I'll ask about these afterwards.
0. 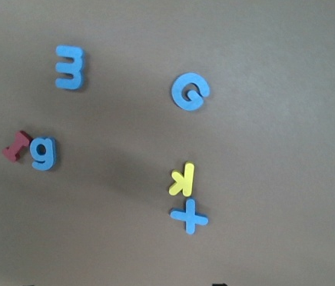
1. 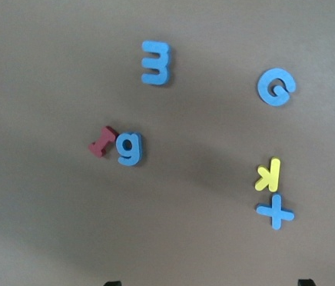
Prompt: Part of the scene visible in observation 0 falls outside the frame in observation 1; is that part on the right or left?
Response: Right.

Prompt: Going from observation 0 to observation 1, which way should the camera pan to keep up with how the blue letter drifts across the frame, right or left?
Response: Right.

